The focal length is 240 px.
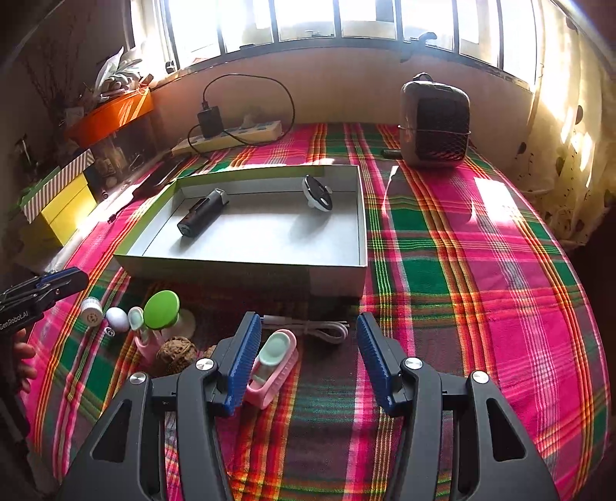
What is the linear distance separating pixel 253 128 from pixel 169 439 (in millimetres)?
515

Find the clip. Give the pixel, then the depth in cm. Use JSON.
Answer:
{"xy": [272, 366], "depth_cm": 12.3}

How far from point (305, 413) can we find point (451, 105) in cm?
38.2

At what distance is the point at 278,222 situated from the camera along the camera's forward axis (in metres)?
0.240

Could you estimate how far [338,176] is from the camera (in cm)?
25.4

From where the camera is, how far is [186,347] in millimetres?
133

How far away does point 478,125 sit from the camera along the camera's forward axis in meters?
0.411

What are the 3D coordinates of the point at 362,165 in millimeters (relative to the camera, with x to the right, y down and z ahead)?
(81, -134, 318)

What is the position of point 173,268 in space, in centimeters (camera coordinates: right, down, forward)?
(-11.0, 0.8, 17.5)

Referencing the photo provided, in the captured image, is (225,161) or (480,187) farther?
(225,161)

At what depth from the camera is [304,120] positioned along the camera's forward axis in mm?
505

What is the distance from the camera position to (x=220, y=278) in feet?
0.572

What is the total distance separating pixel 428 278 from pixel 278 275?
0.398ft

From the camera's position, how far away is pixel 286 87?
448 millimetres

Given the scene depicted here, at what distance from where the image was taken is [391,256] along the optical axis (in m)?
0.198

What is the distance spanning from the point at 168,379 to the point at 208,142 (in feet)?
1.627

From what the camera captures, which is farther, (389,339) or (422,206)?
(422,206)

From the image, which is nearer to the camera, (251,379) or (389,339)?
(389,339)
